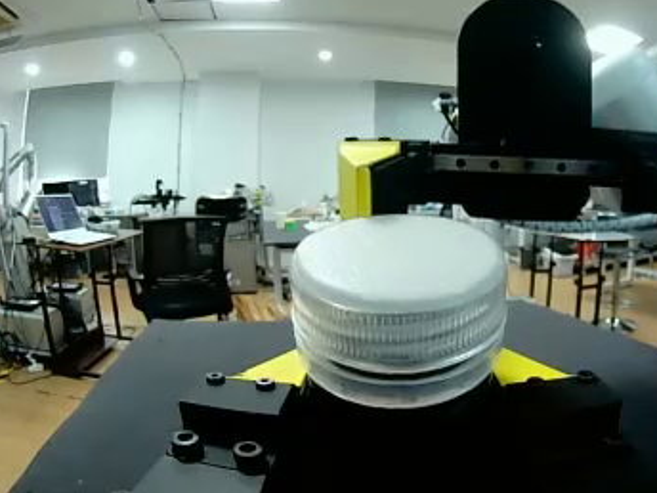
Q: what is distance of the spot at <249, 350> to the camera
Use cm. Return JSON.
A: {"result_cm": 55.6}
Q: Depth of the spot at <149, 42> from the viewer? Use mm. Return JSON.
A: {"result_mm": 3071}
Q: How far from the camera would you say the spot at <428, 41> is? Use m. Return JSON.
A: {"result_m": 3.182}
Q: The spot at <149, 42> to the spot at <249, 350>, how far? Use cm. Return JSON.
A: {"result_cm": 351.5}
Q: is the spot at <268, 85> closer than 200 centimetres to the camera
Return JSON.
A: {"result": false}
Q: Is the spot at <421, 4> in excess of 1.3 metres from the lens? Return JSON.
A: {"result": true}
